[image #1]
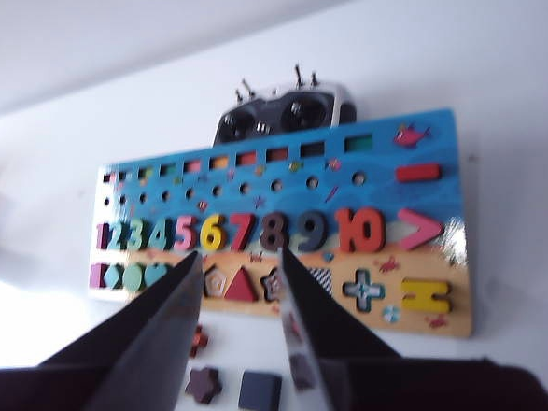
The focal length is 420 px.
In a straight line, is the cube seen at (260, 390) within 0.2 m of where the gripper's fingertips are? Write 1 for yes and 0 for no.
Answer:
0
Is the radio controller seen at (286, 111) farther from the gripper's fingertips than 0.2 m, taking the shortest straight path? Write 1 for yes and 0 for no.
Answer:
1
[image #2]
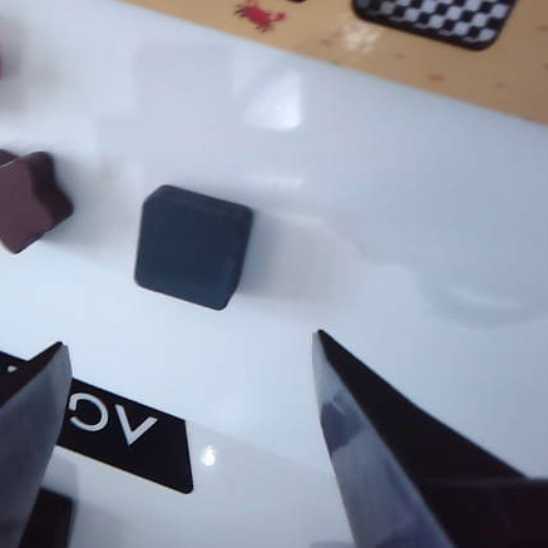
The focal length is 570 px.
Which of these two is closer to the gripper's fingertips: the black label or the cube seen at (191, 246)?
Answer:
cube
